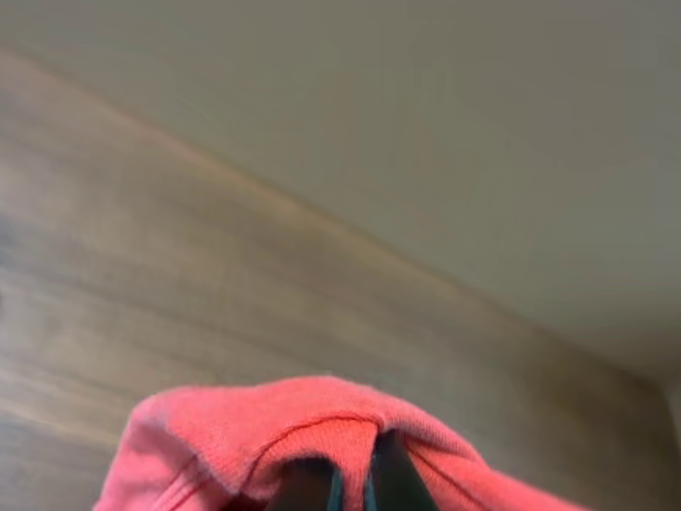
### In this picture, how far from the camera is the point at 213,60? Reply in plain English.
The camera is separated from the point at 213,60 by 56.2 cm.

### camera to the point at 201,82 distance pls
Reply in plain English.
Measured from the camera, the point at 201,82 is 59.2 cm away.

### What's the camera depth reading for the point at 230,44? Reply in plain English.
As far as I can tell, the point at 230,44 is 54.3 cm from the camera.

